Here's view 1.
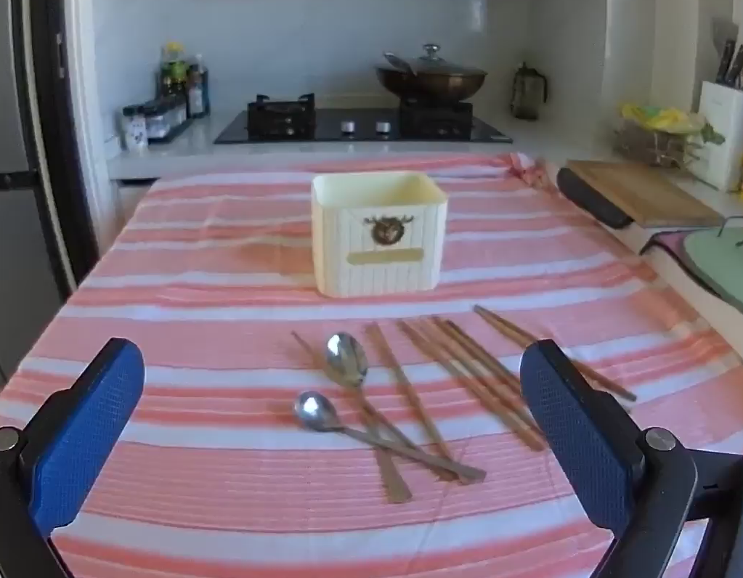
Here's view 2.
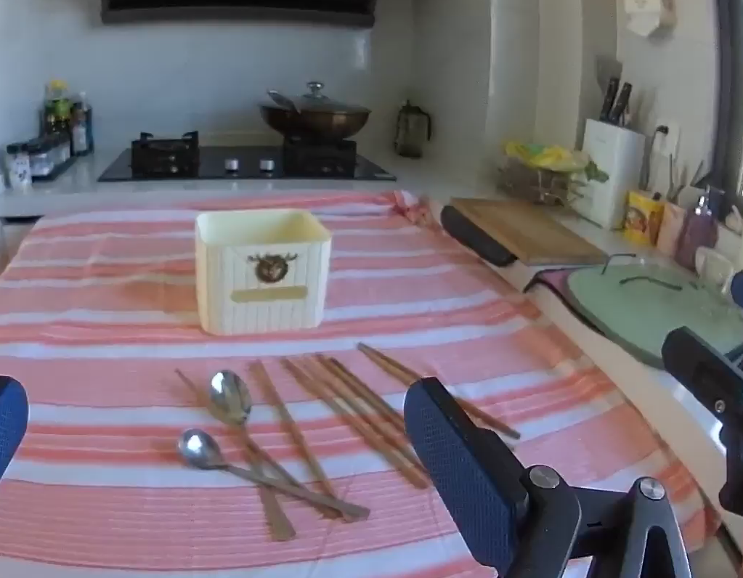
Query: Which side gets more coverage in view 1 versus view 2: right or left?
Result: Left.
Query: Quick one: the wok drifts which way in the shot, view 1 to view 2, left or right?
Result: Left.
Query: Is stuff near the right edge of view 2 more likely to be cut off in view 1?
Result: Yes.
